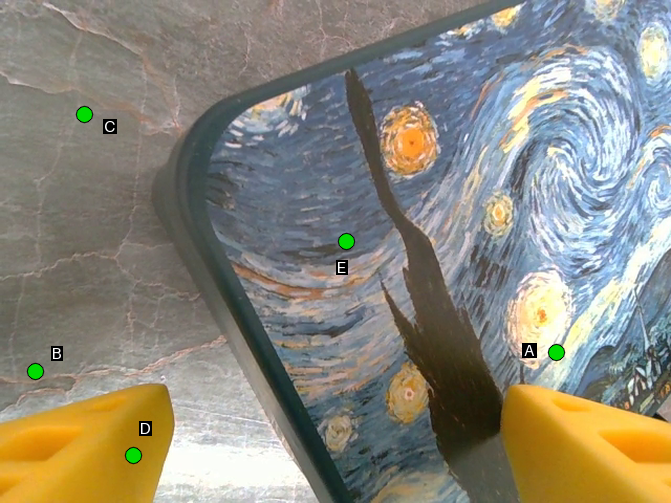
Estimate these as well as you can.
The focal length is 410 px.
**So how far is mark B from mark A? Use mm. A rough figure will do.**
about 137 millimetres

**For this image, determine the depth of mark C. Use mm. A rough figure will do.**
about 112 millimetres

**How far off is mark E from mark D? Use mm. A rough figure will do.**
about 58 millimetres

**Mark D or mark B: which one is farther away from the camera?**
mark B

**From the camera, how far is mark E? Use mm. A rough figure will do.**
about 68 millimetres

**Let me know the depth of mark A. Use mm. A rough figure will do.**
about 98 millimetres

